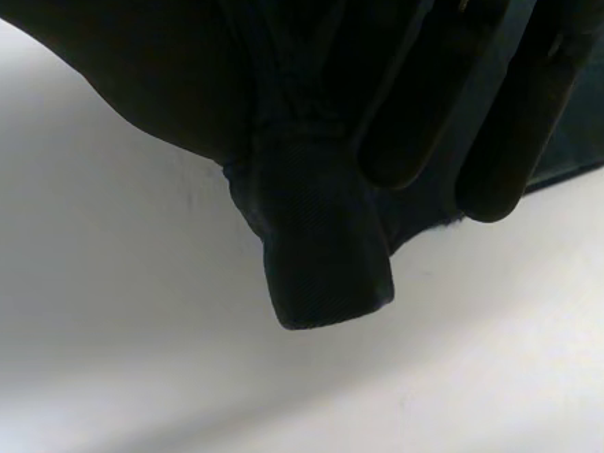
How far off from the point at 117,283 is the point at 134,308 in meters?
0.011

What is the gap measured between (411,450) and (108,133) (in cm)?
15.9

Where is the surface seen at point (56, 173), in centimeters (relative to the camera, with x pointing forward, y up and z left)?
(19.2, 1.9, 8.6)

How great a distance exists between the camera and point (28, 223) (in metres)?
0.191

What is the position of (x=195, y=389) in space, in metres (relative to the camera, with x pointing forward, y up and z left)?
(0.198, -0.058, 0.038)

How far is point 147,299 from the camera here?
0.195m

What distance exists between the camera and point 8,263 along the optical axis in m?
0.191

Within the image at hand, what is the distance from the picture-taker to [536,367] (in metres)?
0.200

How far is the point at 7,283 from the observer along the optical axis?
19.1 cm

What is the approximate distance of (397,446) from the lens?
0.199 meters

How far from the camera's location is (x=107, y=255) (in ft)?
0.636

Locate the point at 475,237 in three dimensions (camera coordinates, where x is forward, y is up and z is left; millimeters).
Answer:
(202, -4, -66)

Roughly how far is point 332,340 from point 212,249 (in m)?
0.055

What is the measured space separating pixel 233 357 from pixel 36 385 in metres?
0.069

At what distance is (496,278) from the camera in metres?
0.199

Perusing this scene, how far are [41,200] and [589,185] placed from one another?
0.210 meters

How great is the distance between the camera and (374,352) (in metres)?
0.198

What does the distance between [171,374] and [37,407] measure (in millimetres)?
47
